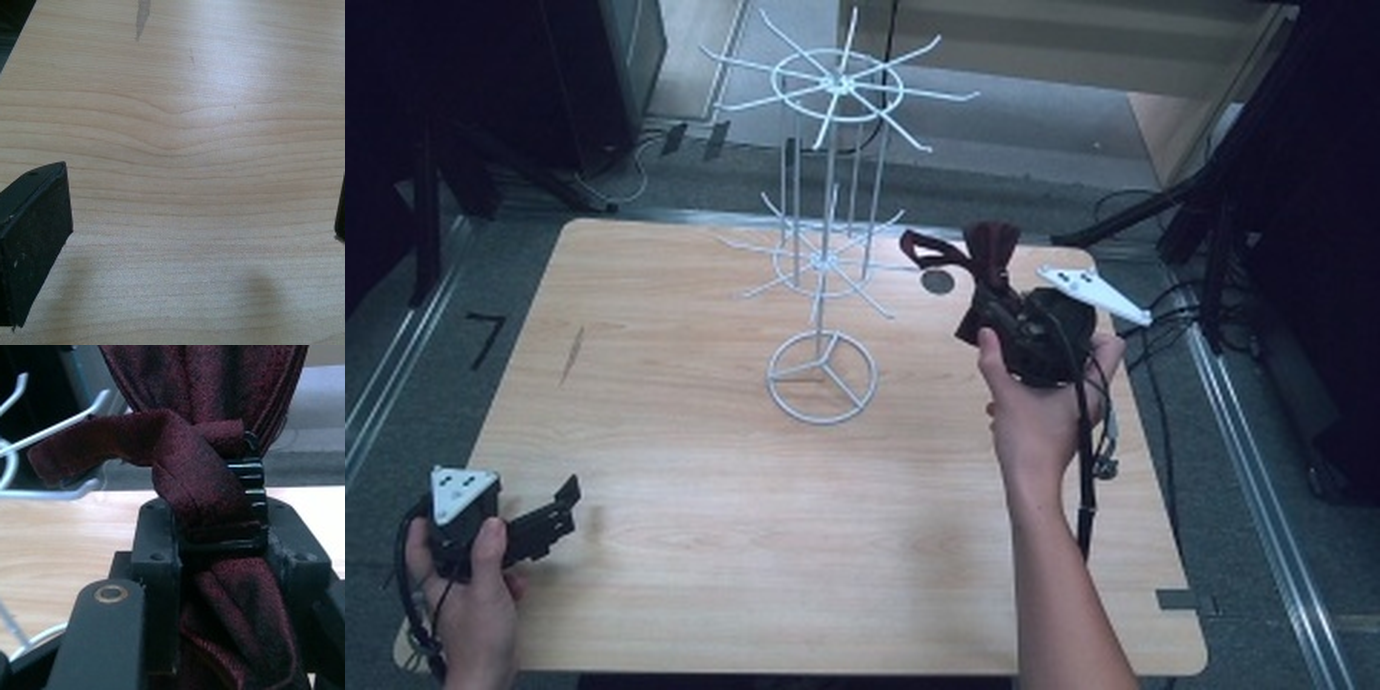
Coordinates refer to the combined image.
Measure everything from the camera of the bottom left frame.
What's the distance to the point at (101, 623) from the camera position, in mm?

64

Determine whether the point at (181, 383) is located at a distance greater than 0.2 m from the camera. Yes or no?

no

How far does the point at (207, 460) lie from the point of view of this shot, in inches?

3.5

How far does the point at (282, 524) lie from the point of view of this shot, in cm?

9.1

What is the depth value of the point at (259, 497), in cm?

9.3

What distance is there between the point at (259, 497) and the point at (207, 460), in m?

0.016

